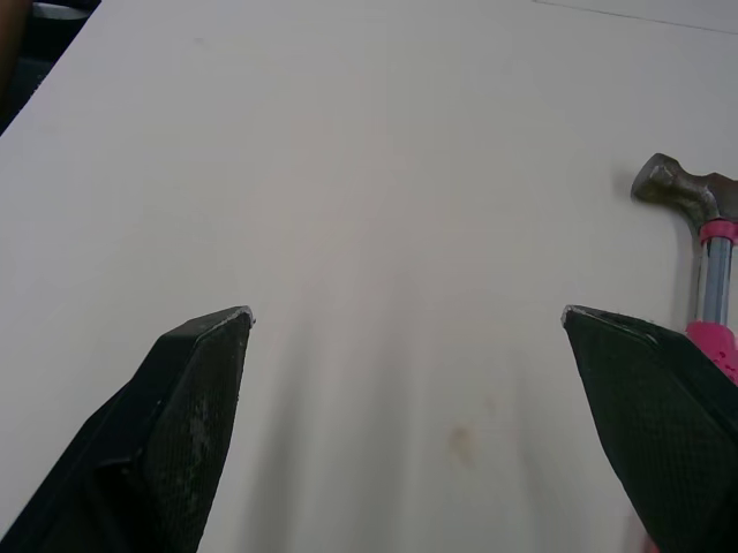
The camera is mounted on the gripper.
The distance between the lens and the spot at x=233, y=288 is 17.3 cm.
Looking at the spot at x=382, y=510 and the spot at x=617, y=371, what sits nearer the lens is the spot at x=617, y=371.
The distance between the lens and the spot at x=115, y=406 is 6.1 cm.
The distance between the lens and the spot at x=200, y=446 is 7.1 cm.
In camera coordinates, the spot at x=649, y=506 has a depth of 7.3 cm.
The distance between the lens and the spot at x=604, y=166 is 22.1 cm.
